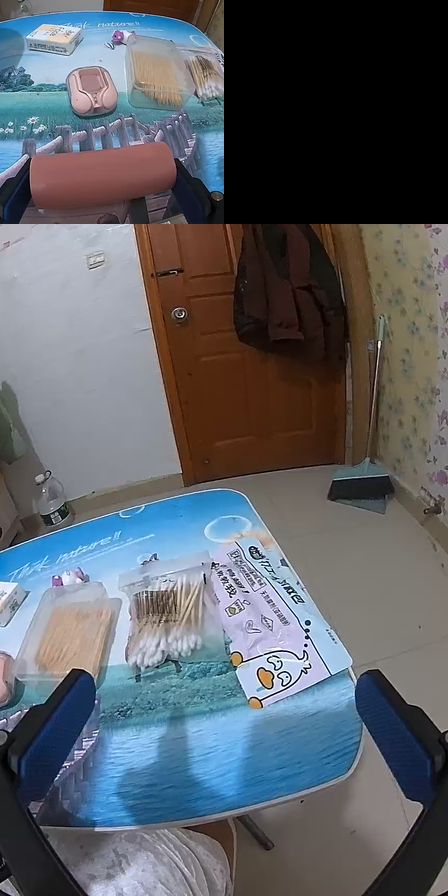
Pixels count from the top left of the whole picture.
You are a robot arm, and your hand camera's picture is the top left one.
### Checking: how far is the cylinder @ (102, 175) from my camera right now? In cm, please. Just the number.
8.8

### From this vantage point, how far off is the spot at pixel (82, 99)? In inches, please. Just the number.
5.2

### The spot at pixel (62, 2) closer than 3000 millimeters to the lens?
yep

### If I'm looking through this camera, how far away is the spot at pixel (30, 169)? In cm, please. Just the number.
8.5

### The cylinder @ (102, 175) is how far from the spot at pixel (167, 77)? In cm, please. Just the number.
11.6

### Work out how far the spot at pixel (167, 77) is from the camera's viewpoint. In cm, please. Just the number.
16.1

